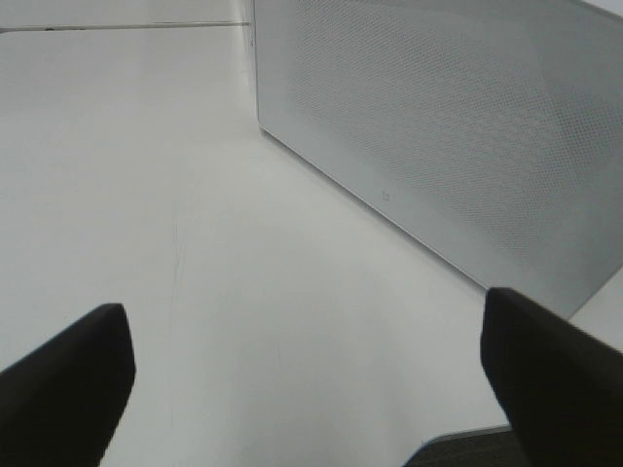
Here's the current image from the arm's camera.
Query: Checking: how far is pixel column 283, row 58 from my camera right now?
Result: 0.436 m
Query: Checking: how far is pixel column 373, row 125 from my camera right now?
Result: 0.400 m
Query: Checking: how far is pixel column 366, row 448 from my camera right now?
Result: 0.337 m
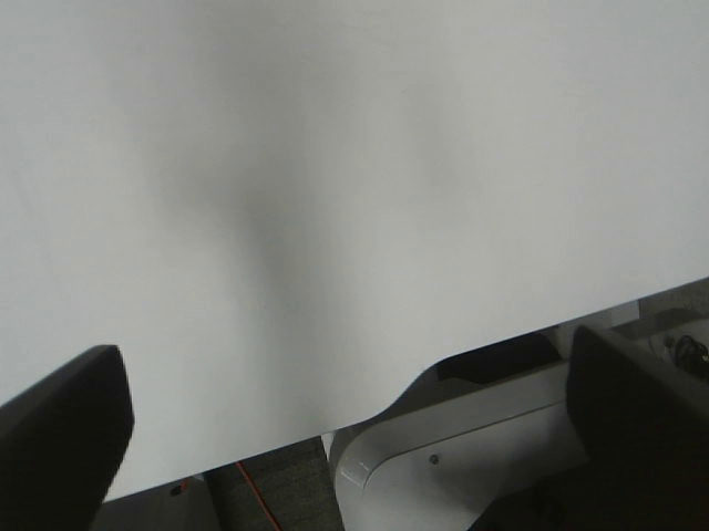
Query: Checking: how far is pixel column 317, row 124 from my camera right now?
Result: 0.299 m
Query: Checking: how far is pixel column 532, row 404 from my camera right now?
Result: 0.581 m
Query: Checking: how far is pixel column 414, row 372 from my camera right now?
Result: 0.340 m
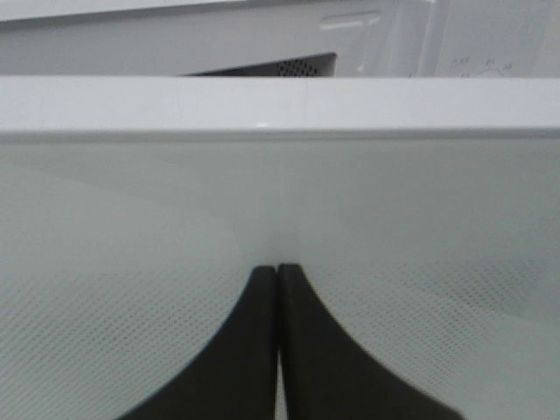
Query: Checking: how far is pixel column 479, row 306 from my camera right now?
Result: 0.141 m
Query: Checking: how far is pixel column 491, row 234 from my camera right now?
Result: 0.128 m
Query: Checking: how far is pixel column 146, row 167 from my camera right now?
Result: 0.105 m
